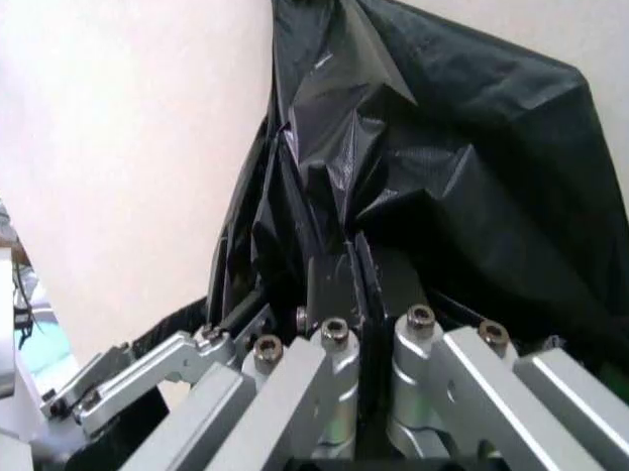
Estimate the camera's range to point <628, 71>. about 198mm
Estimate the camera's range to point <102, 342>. about 478mm
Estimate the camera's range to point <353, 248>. about 124mm
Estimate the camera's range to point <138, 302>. about 427mm
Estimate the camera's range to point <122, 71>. about 345mm
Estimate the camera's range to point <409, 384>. about 88mm
